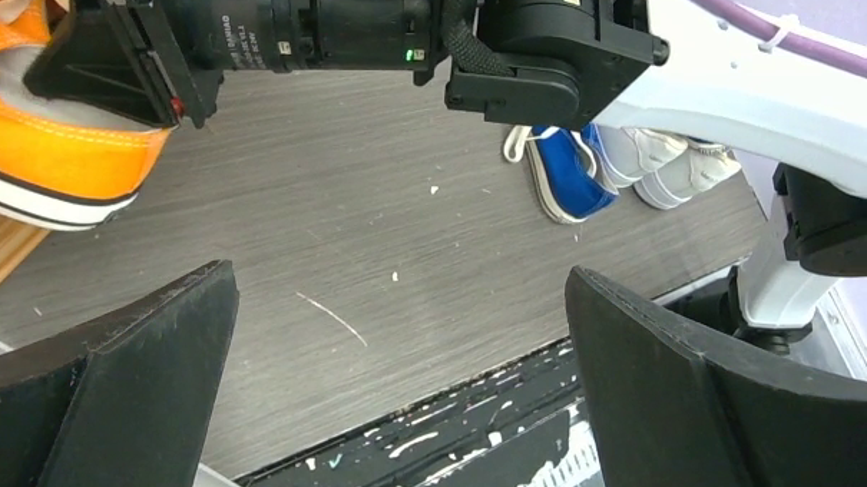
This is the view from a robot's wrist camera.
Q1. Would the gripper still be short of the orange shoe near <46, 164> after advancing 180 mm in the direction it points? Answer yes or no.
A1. no

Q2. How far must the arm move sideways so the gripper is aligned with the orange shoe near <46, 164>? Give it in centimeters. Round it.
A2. 17 left

